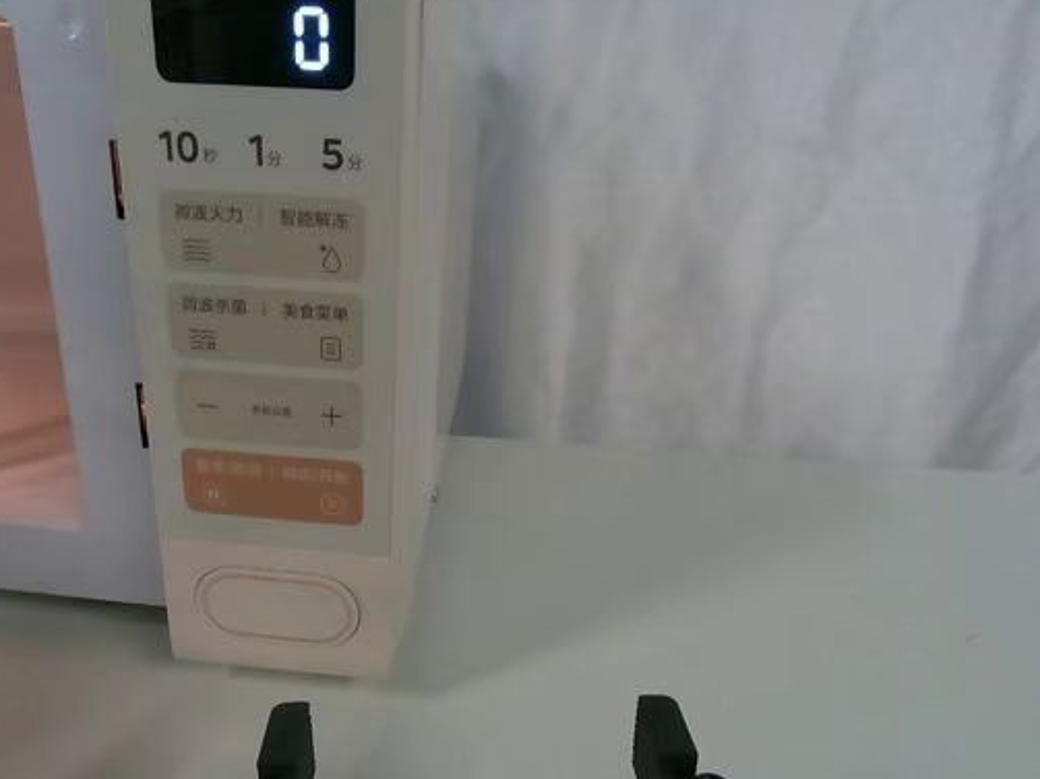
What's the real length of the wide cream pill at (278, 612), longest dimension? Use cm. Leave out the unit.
5.8
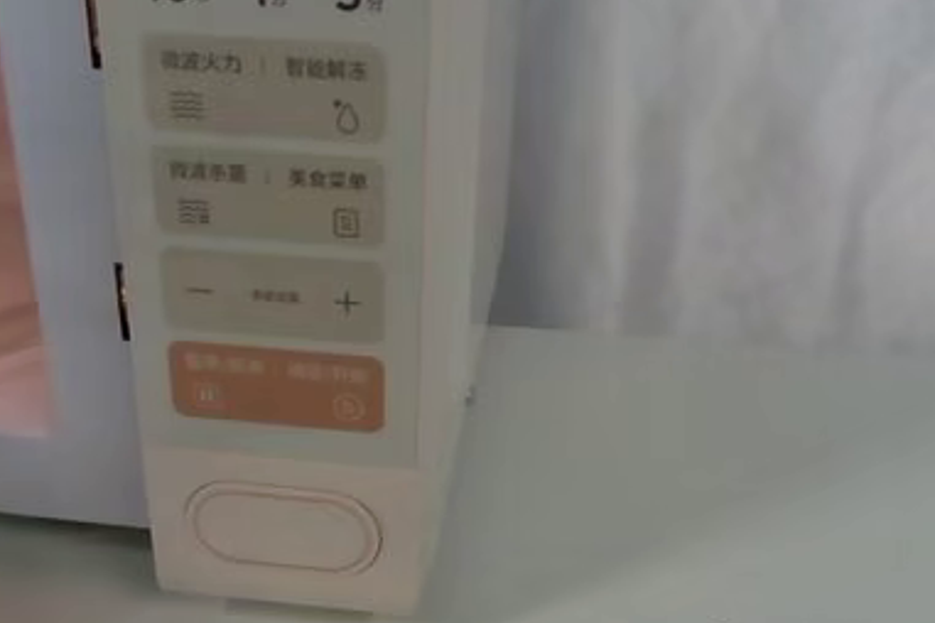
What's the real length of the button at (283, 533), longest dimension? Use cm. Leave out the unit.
5.8
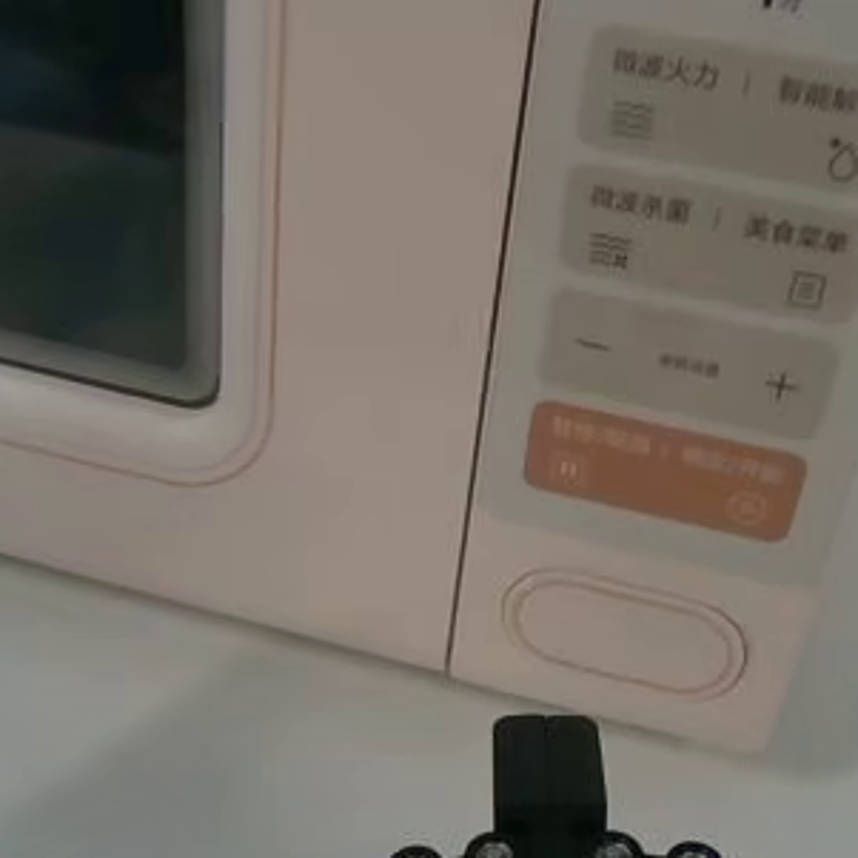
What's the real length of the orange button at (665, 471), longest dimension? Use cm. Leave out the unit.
5.8
